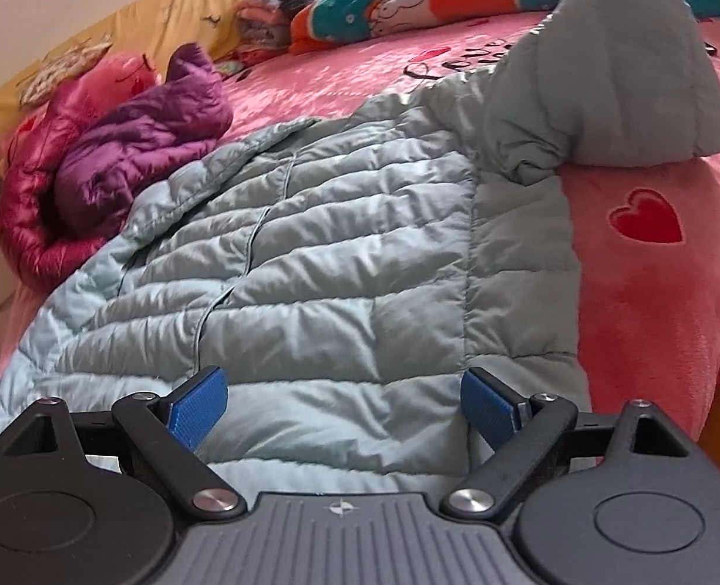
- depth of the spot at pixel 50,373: 271 millimetres
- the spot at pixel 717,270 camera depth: 176 millimetres
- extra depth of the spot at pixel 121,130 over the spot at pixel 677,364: 382 millimetres
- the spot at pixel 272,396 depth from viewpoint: 197 millimetres
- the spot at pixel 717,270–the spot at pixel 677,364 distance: 76 millimetres
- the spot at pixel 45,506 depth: 47 millimetres
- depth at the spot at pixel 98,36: 1390 millimetres
